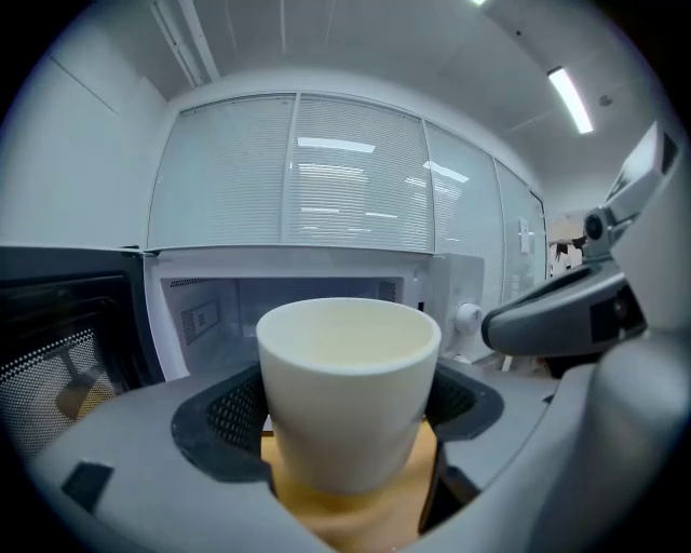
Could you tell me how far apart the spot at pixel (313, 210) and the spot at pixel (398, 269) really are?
4.7 inches
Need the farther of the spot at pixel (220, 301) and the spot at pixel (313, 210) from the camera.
the spot at pixel (220, 301)
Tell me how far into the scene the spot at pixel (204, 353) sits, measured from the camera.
8.7 inches
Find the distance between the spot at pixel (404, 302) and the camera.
7.8 inches
